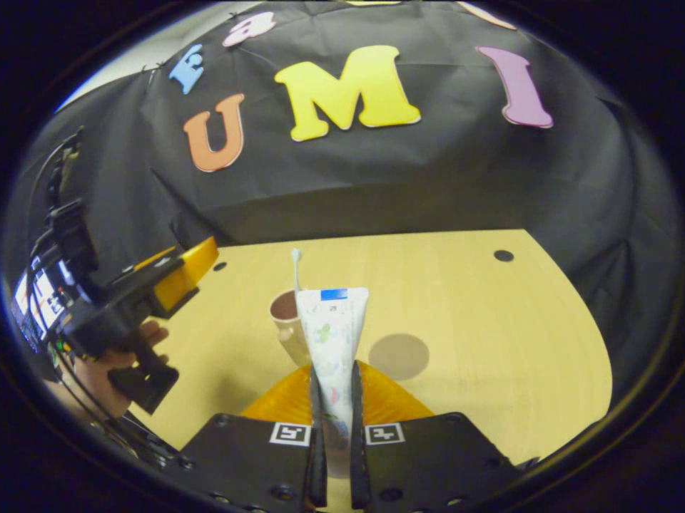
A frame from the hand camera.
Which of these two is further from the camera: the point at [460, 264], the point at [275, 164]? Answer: point at [275, 164]
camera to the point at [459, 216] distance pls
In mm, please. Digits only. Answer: 575
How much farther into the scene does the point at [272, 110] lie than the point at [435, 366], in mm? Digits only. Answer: 281
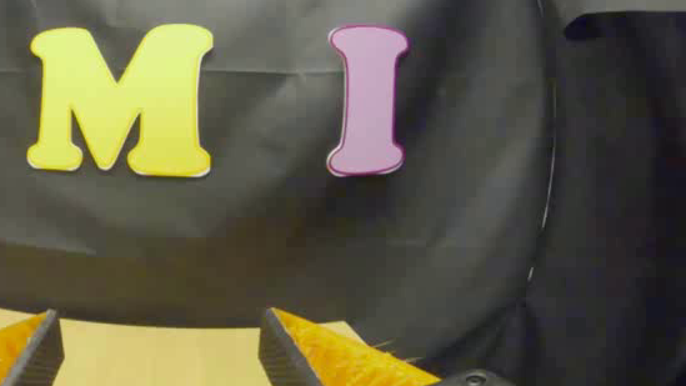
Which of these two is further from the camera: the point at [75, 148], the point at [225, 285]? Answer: point at [225, 285]
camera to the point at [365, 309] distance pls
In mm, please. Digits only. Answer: 839
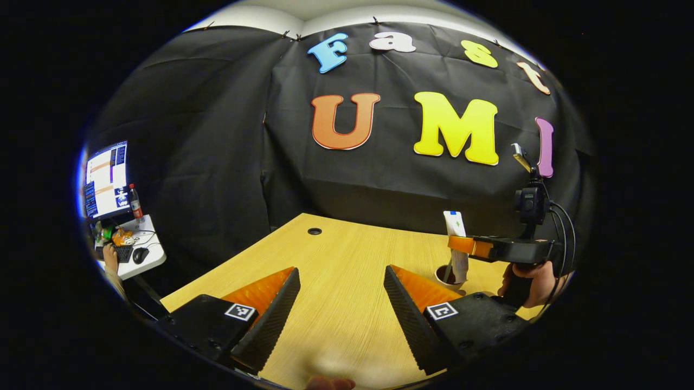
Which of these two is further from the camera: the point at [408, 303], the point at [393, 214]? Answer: point at [393, 214]
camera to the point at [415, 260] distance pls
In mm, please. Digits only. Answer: 446
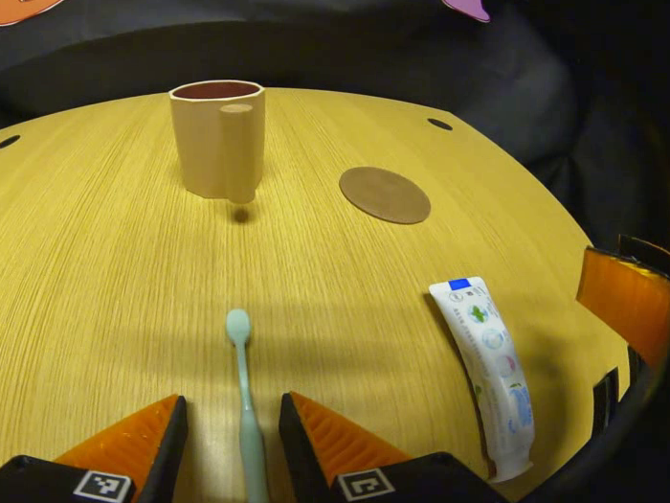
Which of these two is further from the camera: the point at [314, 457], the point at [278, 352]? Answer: point at [278, 352]
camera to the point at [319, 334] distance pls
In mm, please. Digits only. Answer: 172
